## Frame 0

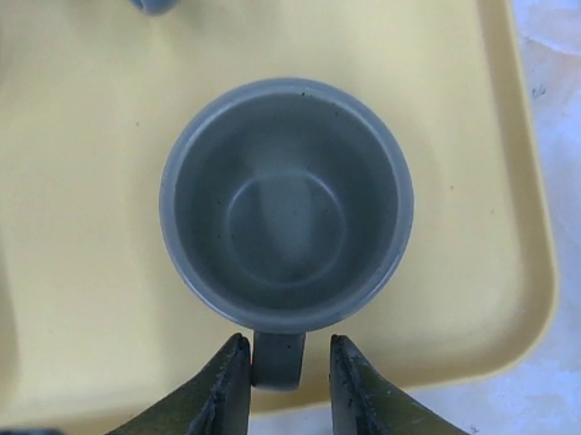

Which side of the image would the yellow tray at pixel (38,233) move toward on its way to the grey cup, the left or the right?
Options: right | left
right
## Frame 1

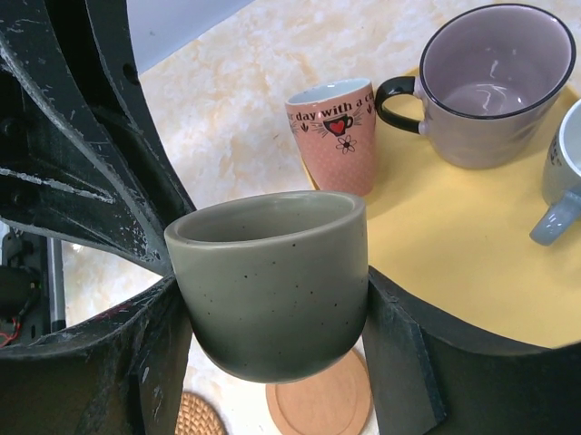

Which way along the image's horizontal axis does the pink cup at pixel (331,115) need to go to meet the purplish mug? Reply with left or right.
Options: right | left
right
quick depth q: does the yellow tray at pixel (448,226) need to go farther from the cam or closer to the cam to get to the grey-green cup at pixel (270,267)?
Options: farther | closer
closer
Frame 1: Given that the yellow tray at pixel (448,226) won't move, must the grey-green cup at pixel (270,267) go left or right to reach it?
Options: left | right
right
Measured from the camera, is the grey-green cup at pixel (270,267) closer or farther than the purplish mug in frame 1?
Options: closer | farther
closer
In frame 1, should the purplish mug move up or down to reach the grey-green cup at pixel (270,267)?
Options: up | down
down
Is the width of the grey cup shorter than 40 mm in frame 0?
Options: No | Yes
No
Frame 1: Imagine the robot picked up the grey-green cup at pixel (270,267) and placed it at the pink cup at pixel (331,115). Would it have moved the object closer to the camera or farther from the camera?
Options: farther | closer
farther
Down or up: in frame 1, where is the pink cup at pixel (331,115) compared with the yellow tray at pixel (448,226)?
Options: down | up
up
